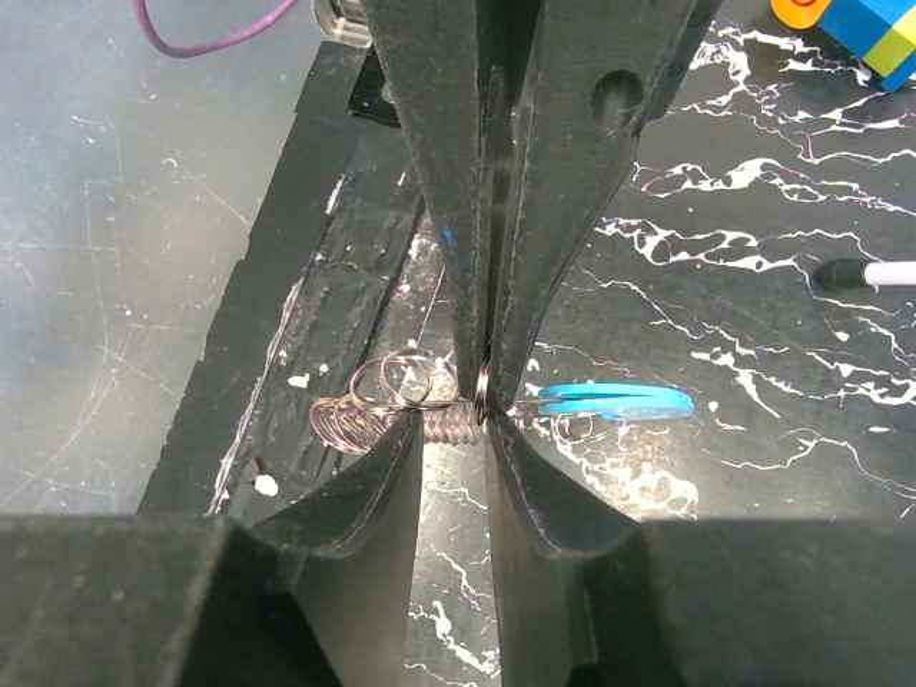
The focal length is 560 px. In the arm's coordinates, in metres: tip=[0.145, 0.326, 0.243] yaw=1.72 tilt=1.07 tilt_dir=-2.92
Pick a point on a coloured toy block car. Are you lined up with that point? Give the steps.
Coloured toy block car: at (876, 29)
Spot straight below the gripper: (453, 423)
Gap right in the image ≈ 0.235 m
Gap up in the image ≈ 0.249 m
Image right, in the arm's axes = (cos(yaw), sin(yaw)) = (cos(1.72), sin(1.72)) = (-0.149, 0.989)
Image up, in the arm's axes = (-sin(yaw), cos(yaw)) = (-0.989, -0.149)
Move = gap right × image right + gap up × image up = 0.235 × (-0.149, 0.989) + 0.249 × (-0.989, -0.149) = (-0.281, 0.195) m
Target = tip + move = (0.145, 0.326) + (-0.281, 0.195) = (-0.136, 0.521) m
Length of the move = √((-0.281)² + 0.195²) = 0.342 m
Lined up (within 0.02 m)? 0.342 ≥ 0.02, so no
